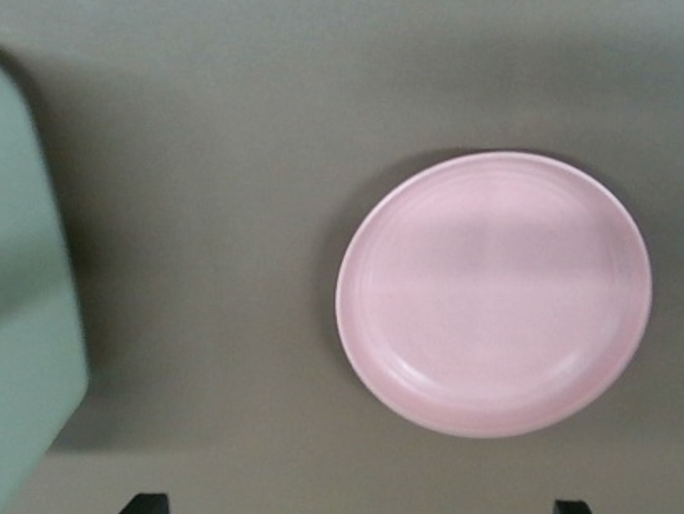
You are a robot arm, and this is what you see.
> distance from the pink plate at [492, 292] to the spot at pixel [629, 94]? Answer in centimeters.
14.8 centimeters
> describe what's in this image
A round pink plate sits on a plain grey-brown surface, with part of a pale green object at the left edge and two dark gripper tips at the bottom.
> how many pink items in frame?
just one
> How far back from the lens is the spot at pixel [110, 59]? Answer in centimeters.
38.5 centimeters
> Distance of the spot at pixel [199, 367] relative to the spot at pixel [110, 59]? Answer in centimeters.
20.6 centimeters
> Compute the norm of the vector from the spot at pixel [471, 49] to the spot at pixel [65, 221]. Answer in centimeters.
27.0 centimeters
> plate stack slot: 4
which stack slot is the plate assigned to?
The plate is assigned to stack slot 4.
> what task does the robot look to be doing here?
It's not certain, but the gripper seems to be held open above a table with dishware on it, maybe to pick up or place something.
